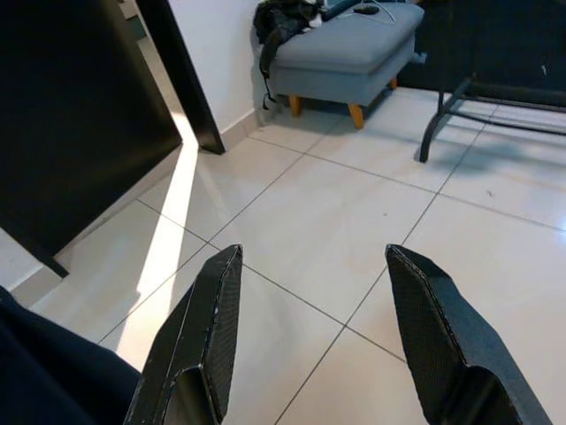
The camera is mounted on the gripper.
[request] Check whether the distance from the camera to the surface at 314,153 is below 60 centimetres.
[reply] no
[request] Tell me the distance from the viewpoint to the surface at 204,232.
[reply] 119.7 centimetres
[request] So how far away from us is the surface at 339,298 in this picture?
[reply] 91.6 centimetres
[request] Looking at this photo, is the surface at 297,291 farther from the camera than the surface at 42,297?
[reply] no
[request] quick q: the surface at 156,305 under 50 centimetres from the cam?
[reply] no
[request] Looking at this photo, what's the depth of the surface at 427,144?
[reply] 116.6 centimetres
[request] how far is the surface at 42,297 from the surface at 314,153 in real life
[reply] 106.2 centimetres
